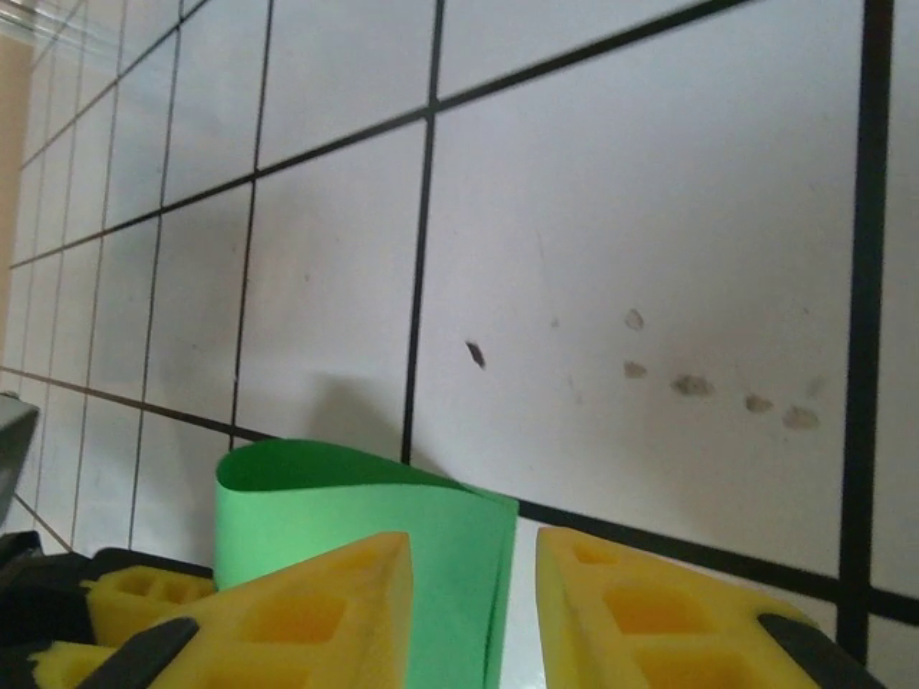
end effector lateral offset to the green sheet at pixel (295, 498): 0.042m to the left
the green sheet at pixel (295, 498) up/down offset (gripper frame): 0.022m down
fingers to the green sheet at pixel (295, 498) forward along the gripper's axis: 0.039m
